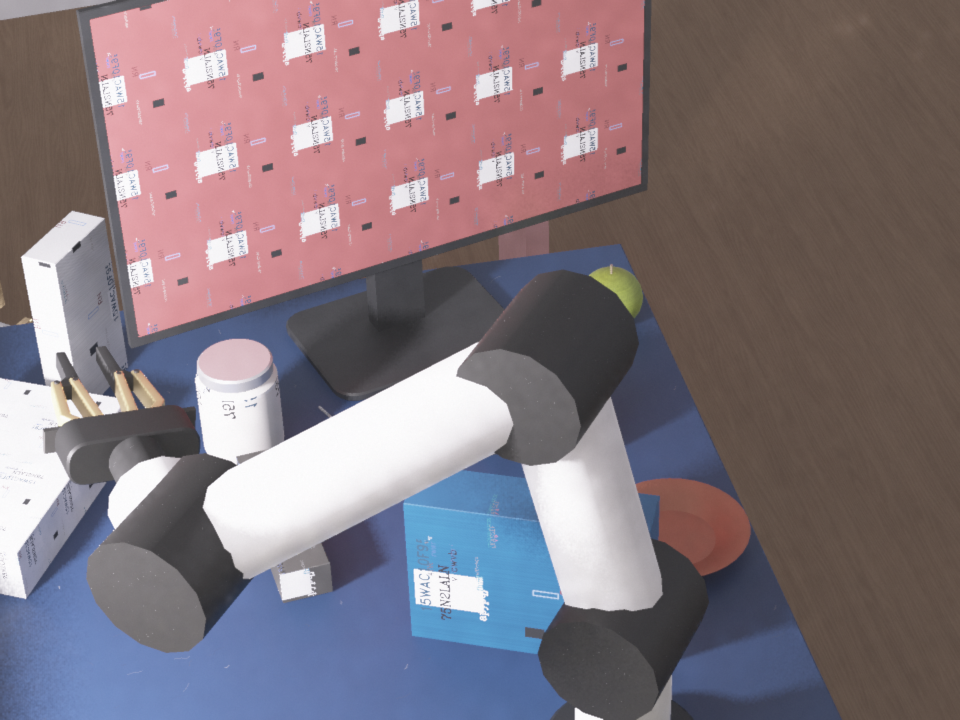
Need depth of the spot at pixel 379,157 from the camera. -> Somewhere near 2.11 meters.
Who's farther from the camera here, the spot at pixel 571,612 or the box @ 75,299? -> The box @ 75,299, by depth.
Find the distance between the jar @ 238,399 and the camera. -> Roughly 2.02 meters from the viewpoint.
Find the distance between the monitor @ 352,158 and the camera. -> Approximately 2.09 meters.
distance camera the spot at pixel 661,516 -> 1.99 meters.
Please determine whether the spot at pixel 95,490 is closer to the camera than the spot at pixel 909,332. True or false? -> True.
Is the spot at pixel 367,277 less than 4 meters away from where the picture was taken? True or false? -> True.
